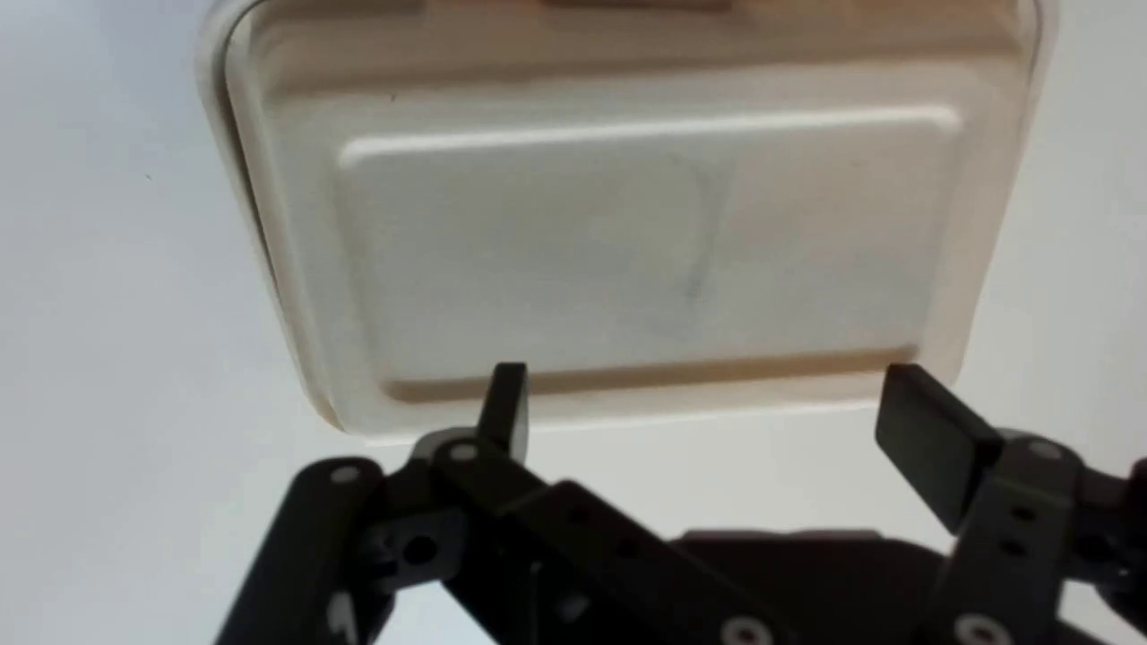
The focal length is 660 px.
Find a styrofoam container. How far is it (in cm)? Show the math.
Location: (663, 200)
Opposite edges: (249, 219), (1001, 219)
Span in the image = 1001 - 249 = 752 px
True span ≈ 22.1 cm
Distance = focal length * true span / span in the image = 660 * 22.1 / 752 = 19.4 cm
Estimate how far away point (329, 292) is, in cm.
19.2
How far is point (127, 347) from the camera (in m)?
0.27
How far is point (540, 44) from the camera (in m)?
0.17
